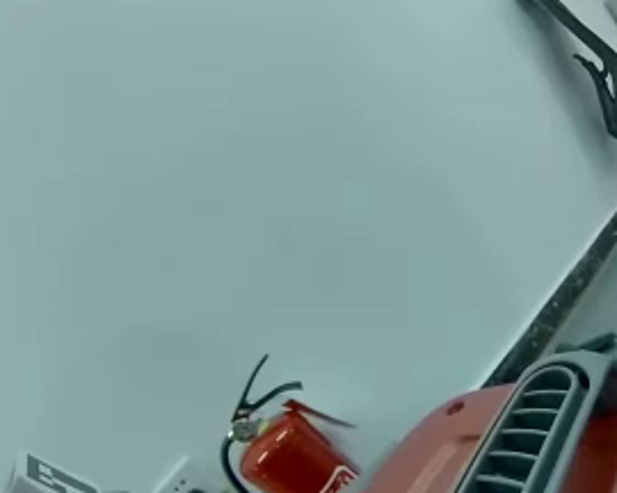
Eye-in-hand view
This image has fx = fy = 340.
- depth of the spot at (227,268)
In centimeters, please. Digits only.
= 63.4
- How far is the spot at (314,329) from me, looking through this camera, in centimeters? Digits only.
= 63.9
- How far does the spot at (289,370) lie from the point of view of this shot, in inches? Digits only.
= 24.0
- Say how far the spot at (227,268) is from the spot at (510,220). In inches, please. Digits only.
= 27.6
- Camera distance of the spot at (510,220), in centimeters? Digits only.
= 83.7
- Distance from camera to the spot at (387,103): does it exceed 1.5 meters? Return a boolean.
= false
